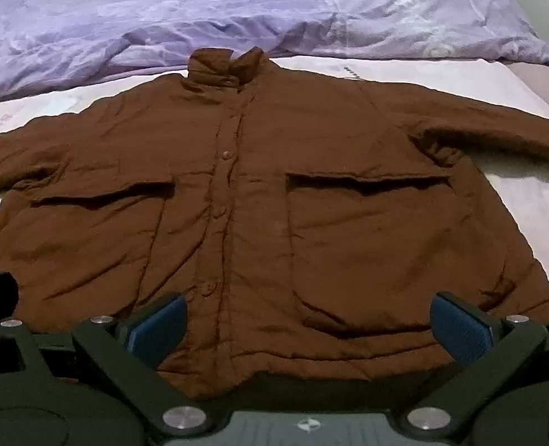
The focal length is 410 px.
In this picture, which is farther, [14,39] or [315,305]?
[14,39]

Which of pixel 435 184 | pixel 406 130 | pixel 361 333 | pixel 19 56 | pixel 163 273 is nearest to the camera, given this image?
pixel 361 333

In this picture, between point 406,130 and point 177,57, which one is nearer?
point 406,130

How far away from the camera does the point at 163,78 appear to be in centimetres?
64.0

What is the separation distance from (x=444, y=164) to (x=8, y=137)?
63.1cm

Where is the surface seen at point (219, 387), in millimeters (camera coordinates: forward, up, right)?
(264, -111, -39)

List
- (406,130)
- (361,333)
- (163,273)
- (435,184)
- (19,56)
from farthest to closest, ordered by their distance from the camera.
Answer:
(19,56)
(406,130)
(435,184)
(163,273)
(361,333)

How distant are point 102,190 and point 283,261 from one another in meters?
0.216

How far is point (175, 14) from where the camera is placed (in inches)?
34.76

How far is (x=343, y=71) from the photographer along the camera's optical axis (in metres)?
0.712

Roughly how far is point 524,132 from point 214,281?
44.6 cm

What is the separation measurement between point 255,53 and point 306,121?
0.200 m

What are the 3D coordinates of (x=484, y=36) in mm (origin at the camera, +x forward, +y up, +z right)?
(780, 420, 468)

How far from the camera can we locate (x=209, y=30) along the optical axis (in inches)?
31.26

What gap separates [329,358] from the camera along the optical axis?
278 millimetres

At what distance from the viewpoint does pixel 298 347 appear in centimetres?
28.4

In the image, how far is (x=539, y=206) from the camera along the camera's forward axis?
0.401m

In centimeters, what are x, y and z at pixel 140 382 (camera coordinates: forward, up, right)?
(6.8, -2.9, -2.4)

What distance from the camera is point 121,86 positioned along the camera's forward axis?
2.373 feet

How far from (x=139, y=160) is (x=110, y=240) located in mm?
139

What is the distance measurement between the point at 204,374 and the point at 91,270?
0.145 m

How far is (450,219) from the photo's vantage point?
0.377m
